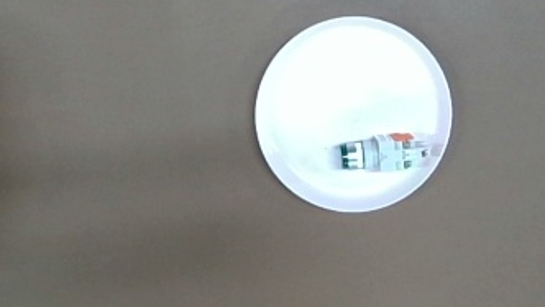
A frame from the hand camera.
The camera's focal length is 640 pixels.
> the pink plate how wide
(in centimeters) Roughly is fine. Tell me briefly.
The pink plate has a width of 19 centimeters.
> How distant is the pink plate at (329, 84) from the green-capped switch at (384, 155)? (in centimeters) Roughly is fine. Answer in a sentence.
A string stretched from the green-capped switch to the pink plate would measure 9 centimeters.
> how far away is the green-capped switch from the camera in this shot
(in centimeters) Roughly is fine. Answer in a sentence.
The photo places the green-capped switch at a depth of 58 centimeters.
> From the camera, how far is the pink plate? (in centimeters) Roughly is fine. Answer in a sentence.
The estimated depth of the pink plate from the camera is 61 centimeters.
